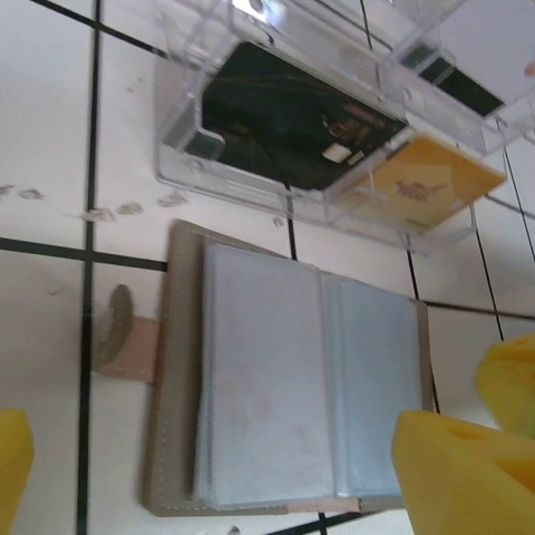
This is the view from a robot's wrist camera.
If crop_x is updated from the white card near (509, 33)'s center x to the black credit card near (298, 117)'s center x, does the crop move toward the right or left? Answer: left
Would nudging the camera leftward bring the white card near (509, 33) closer to the middle of the view? Answer: no
